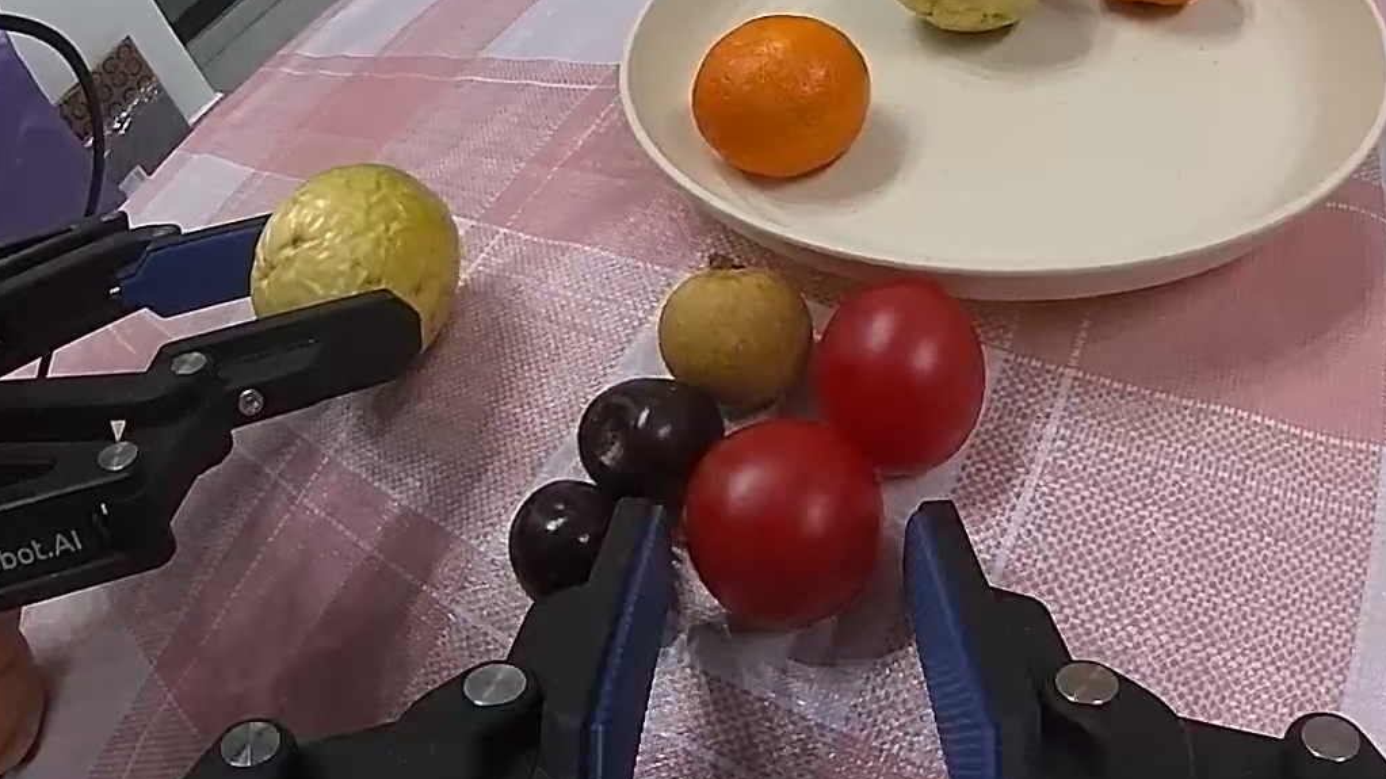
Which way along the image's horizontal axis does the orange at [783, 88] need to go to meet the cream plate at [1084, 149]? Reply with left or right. right
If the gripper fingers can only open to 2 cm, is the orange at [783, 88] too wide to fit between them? yes
